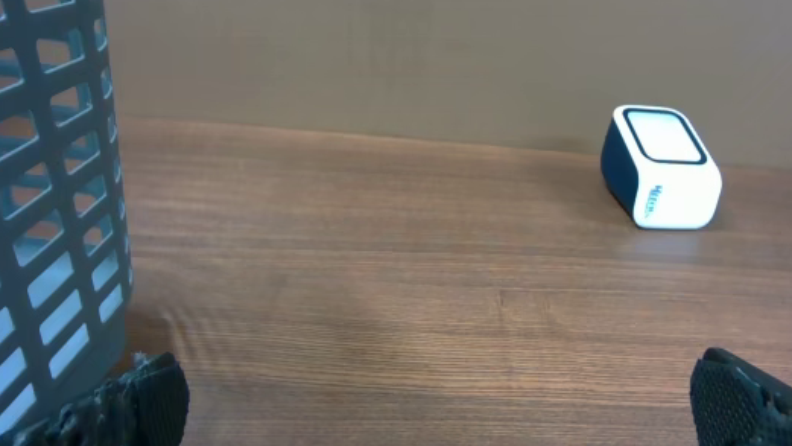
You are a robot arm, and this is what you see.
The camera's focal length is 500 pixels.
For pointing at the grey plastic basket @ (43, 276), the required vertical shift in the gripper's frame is down.
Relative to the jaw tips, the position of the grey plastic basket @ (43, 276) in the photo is higher.
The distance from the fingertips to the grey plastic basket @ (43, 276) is 8 in.
